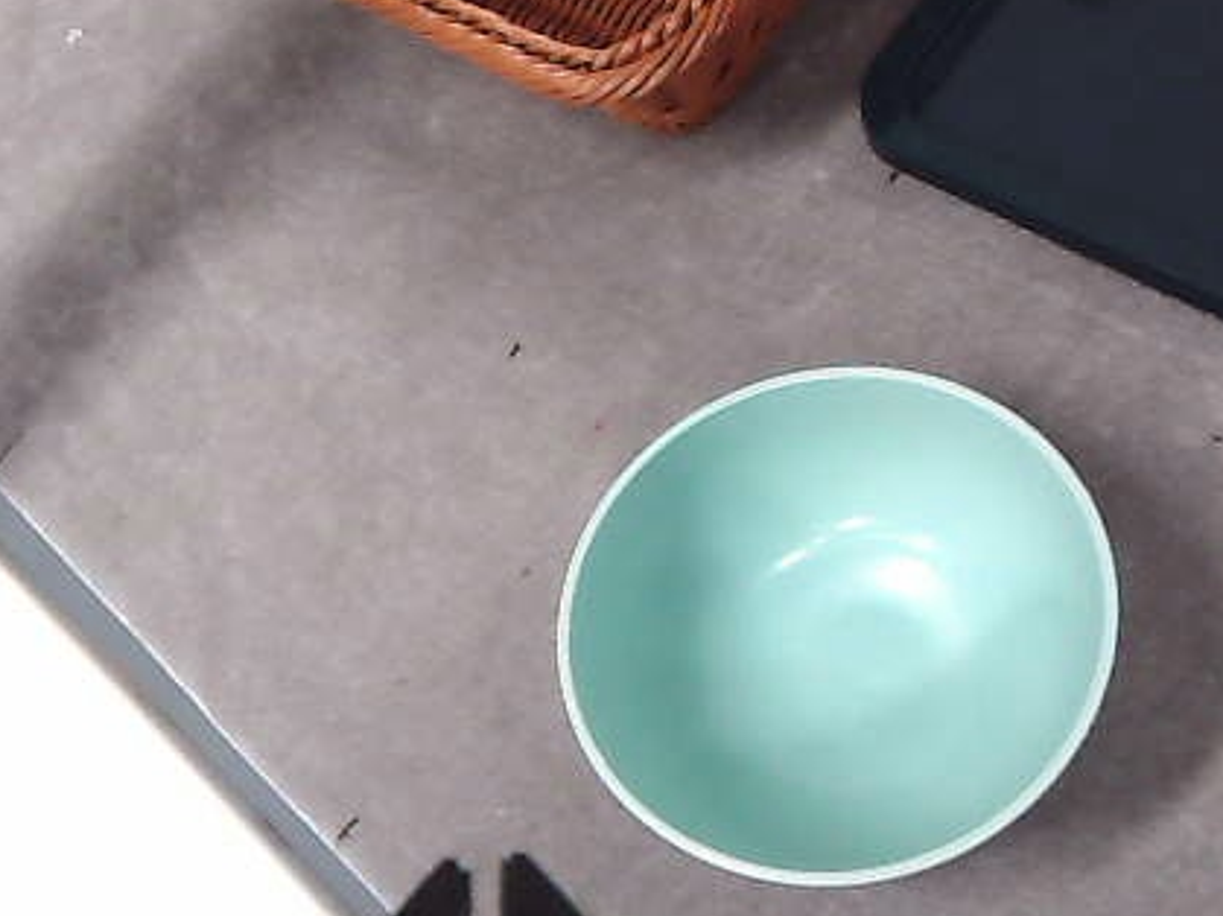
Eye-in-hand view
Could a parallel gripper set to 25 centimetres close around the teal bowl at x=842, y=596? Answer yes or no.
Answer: Yes
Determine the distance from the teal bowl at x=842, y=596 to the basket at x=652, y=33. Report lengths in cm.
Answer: 15.9 centimetres
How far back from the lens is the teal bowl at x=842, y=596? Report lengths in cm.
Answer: 33.9 centimetres
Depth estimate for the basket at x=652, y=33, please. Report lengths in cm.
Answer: 35.3 centimetres
